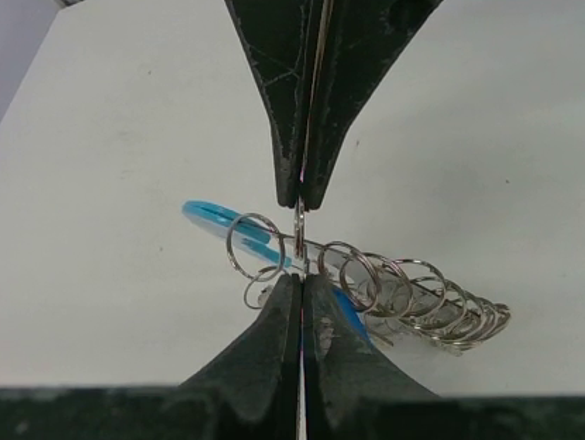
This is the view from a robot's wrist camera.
| point x=513, y=24 z distance from camera | 36 cm |
| point x=310, y=19 z distance from camera | 10 cm |
| point x=168, y=284 z distance from camera | 40 cm |
| point x=75, y=236 z distance from camera | 49 cm |
| point x=86, y=88 z distance from camera | 61 cm |
| point x=244, y=282 z distance from camera | 37 cm |
| point x=257, y=208 observed depth | 40 cm |
| Distance (point x=310, y=19, point x=257, y=208) | 30 cm |
